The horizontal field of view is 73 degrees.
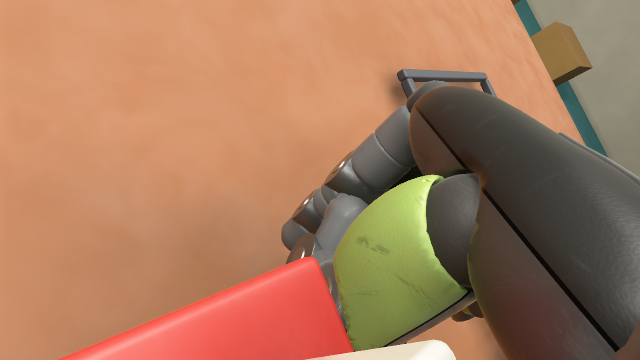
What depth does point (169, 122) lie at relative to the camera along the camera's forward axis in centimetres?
19.5

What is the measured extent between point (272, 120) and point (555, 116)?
51.0cm

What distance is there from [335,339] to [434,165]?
5.1cm

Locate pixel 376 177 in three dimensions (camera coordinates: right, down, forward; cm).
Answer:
(1.9, -0.1, 14.7)

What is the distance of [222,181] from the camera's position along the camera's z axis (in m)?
0.201

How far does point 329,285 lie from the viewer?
4.31 inches

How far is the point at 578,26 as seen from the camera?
14.835 ft

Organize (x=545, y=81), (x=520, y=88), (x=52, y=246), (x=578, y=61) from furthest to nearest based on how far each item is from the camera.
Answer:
(x=578, y=61) > (x=545, y=81) > (x=520, y=88) > (x=52, y=246)

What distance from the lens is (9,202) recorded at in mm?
143

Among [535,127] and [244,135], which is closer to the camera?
[535,127]

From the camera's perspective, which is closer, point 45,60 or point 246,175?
point 45,60

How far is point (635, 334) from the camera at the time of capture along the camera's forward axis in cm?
5.5

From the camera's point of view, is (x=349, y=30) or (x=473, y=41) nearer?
(x=349, y=30)

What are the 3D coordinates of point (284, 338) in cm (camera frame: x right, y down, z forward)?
(-0.5, 2.5, 6.8)

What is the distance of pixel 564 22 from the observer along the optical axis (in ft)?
15.091

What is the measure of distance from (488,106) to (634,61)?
5263 millimetres

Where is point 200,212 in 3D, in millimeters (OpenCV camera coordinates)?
(-51, 14, 188)

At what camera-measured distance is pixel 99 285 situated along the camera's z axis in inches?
5.96

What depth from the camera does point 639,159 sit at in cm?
435.7

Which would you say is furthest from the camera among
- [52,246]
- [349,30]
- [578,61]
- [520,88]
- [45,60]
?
[578,61]

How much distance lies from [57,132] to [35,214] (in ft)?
0.107

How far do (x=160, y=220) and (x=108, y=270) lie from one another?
0.091 feet

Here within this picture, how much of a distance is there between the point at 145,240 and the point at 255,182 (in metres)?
0.062
